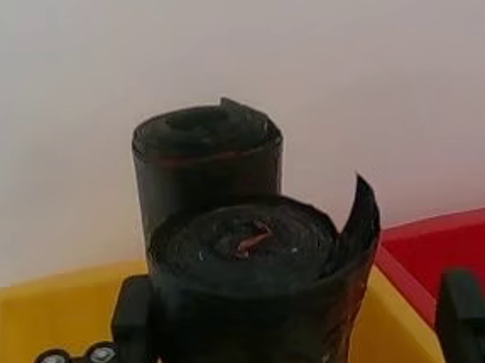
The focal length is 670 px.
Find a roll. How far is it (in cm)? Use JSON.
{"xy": [259, 282], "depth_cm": 14.0}
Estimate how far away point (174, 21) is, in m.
0.320
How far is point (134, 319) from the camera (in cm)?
16.2
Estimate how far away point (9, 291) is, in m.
0.320
